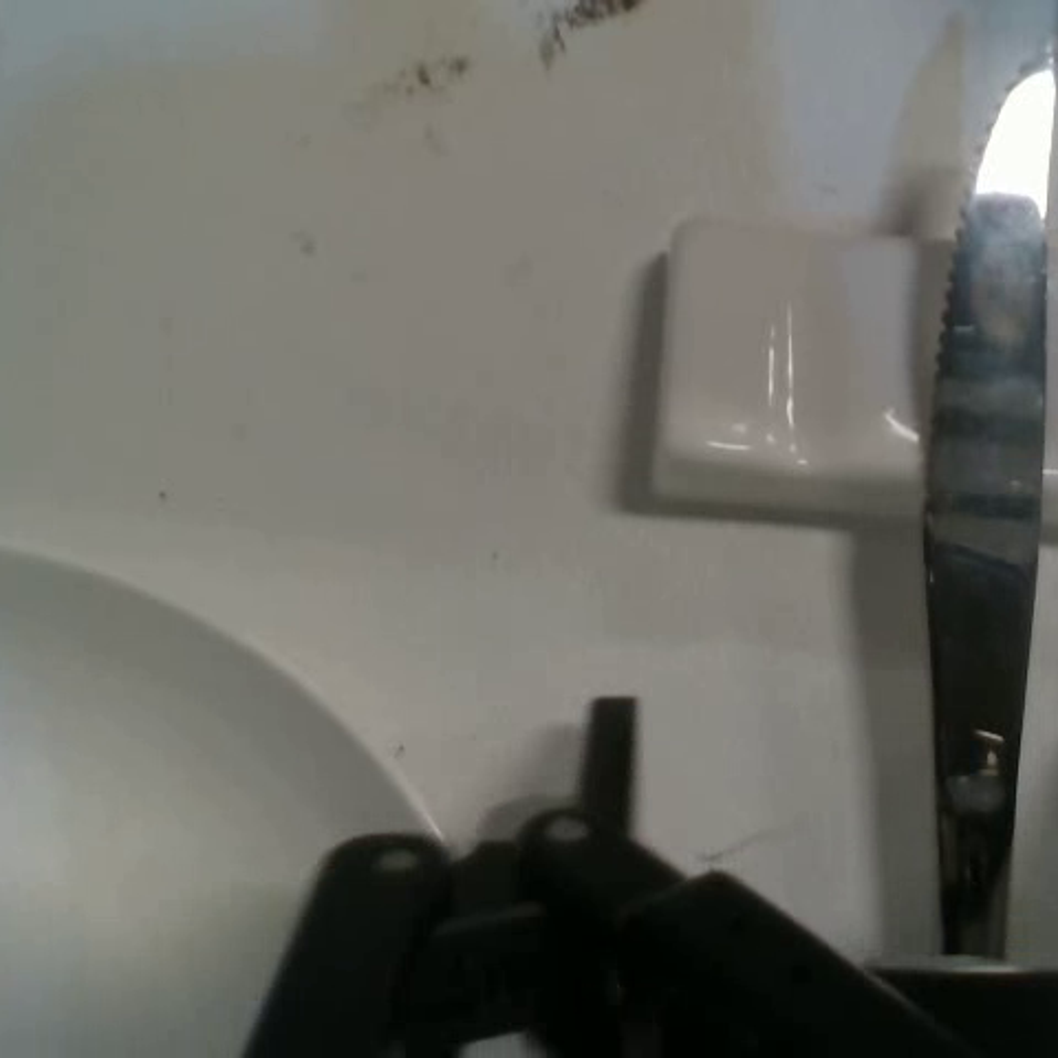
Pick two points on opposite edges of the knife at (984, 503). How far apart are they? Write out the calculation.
True size ≈ 1.7 cm
Edge pixels: (927, 500), (1039, 506)
Size in pixels = √((1039 − 927)² + (506 − 500)²) = 112 px
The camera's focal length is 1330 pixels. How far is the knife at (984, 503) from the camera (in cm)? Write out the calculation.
Depth = focal length × true size / size in pixels = 1330 × 1.7 / 112 = 20.2 cm
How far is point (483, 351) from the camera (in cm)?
22.0
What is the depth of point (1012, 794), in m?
0.20
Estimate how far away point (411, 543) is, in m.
0.21
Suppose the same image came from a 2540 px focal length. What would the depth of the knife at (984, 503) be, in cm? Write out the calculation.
Depth = focal length × true size / size in pixels = 2540 × 1.7 / 112 = 38.6 cm
